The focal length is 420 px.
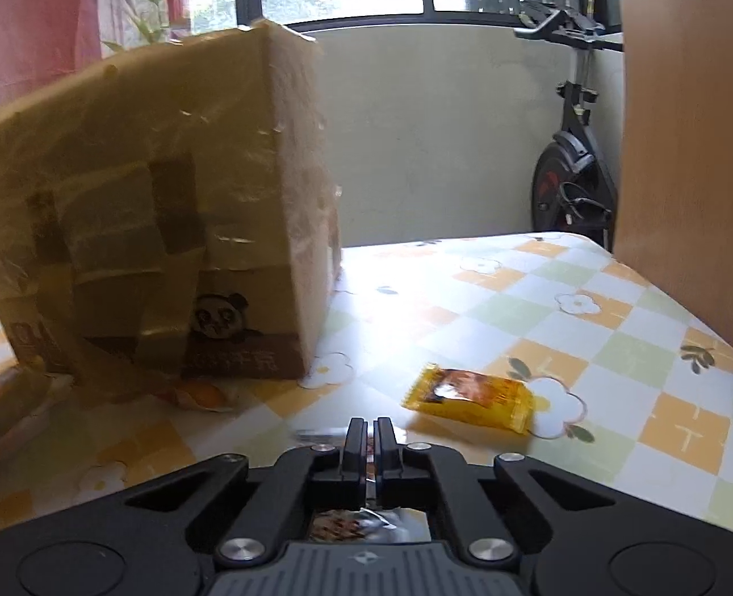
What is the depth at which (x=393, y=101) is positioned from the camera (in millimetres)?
1473

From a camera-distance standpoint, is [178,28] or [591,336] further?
[178,28]

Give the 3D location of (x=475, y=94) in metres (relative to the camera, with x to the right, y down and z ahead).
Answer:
(0.413, -0.782, 1.450)

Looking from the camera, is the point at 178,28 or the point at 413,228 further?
the point at 413,228

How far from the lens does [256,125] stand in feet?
0.640

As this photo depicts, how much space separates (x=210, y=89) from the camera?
0.607 feet

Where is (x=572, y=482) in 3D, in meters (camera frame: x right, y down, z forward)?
(0.042, 0.037, 0.074)

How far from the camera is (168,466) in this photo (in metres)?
0.201

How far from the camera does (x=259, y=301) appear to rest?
239 mm

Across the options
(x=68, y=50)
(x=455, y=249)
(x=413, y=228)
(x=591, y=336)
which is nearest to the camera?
(x=591, y=336)

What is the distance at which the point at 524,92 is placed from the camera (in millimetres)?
1431

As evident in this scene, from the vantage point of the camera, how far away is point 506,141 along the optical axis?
1.520 metres

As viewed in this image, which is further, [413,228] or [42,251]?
[413,228]

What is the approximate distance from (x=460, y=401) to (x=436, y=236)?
153.3 cm

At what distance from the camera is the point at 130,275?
23.2 cm

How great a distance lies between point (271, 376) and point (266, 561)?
0.215 metres

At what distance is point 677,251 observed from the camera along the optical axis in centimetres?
34.6

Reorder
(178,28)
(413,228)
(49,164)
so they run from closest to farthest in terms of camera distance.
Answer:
1. (49,164)
2. (178,28)
3. (413,228)

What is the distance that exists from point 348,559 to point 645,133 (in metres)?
0.509

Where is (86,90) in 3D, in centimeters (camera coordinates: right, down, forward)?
(-15.7, -12.0, 17.9)

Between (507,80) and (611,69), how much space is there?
41.7 centimetres

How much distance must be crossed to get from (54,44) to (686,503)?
1434 millimetres

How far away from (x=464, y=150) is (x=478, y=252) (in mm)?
1247
